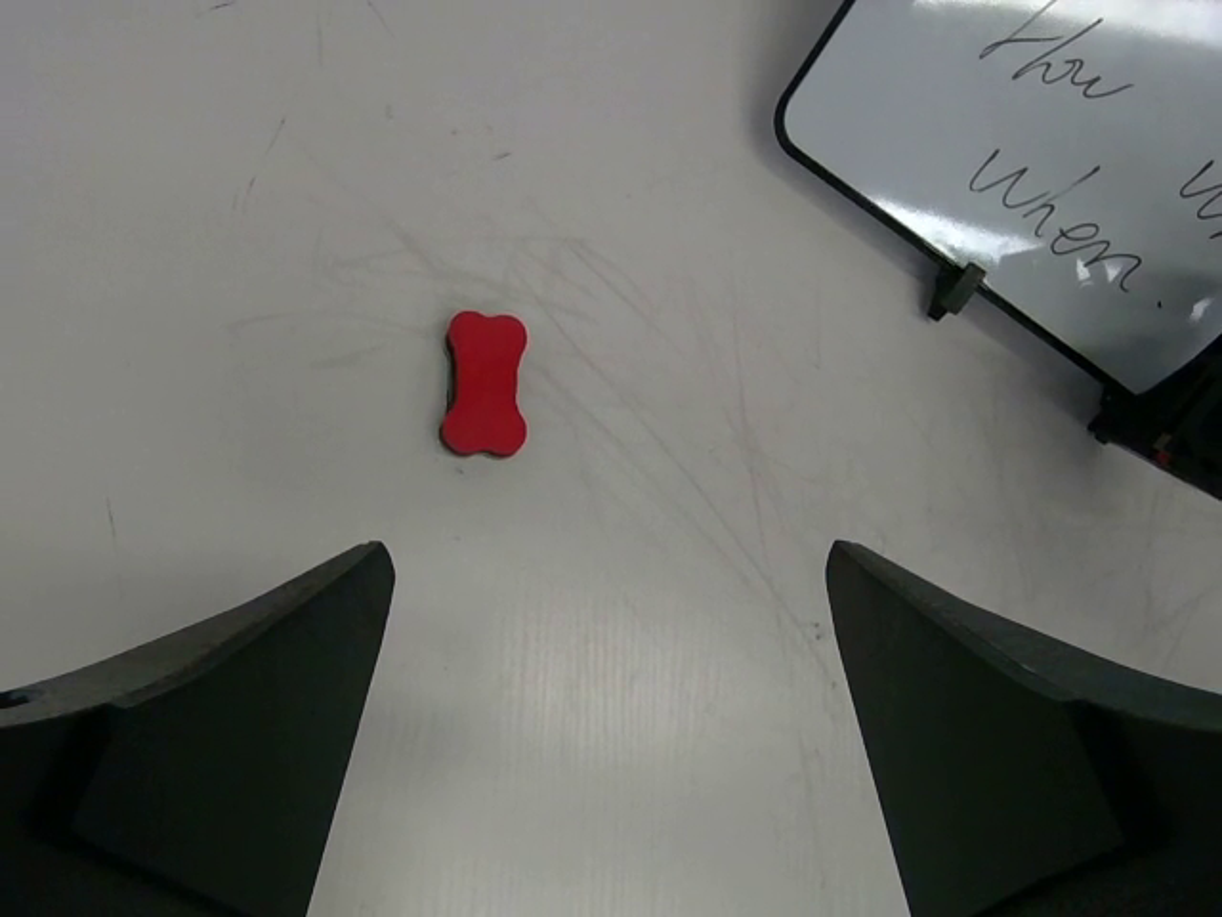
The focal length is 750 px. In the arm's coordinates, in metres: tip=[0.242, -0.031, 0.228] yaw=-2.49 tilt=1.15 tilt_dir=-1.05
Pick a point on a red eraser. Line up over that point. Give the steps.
Red eraser: pixel (485, 421)
Going straight down, the gripper lands at: (480, 615)
Gap right in the image ≈ -0.003 m
Gap up in the image ≈ 0.092 m
Image right, in the arm's axes = (cos(yaw), sin(yaw)) = (cos(-2.49), sin(-2.49)) = (-0.795, -0.606)
Image up, in the arm's axes = (-sin(yaw), cos(yaw)) = (0.606, -0.795)
Move = gap right × image right + gap up × image up = -0.003 × (-0.795, -0.606) + 0.092 × (0.606, -0.795) = (0.058, -0.071) m
New position = tip + move = (0.242, -0.031) + (0.058, -0.071) = (0.300, -0.102) m
Length of the move = √(0.058² + (-0.071)²) = 0.092 m
Lined up already (within 0.02 m)? 0.092 ≥ 0.02, so no
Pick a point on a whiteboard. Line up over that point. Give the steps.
Whiteboard: pixel (1037, 138)
Going straight down, the gripper lands at: (480, 615)
Gap right in the image ≈ 0.310 m
Gap up in the image ≈ 0.281 m
Image right, in the arm's axes = (cos(yaw), sin(yaw)) = (cos(-2.49), sin(-2.49)) = (-0.795, -0.606)
Image up, in the arm's axes = (-sin(yaw), cos(yaw)) = (0.606, -0.795)
Move = gap right × image right + gap up × image up = 0.310 × (-0.795, -0.606) + 0.281 × (0.606, -0.795) = (-0.076, -0.411) m
New position = tip + move = (0.242, -0.031) + (-0.076, -0.411) = (0.166, -0.442) m
Length of the move = √((-0.076)² + (-0.411)²) = 0.418 m
Lined up already (within 0.02 m)? 0.418 ≥ 0.02, so no
